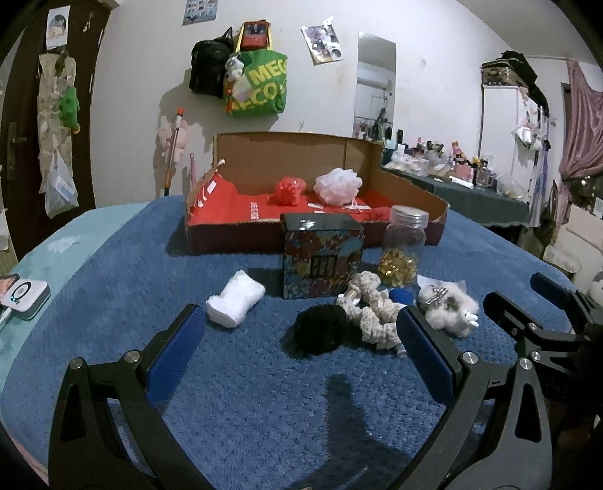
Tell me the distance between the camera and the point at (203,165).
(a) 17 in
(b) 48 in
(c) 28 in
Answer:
b
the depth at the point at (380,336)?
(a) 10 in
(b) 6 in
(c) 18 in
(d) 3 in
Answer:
b
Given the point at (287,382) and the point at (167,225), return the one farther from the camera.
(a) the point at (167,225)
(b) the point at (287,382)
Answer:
a
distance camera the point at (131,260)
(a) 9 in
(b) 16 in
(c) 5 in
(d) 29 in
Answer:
a
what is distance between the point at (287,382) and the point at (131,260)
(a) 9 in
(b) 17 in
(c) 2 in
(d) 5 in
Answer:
a
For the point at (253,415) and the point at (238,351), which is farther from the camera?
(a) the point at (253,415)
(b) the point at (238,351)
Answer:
b
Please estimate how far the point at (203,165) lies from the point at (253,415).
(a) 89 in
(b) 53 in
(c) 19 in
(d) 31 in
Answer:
b
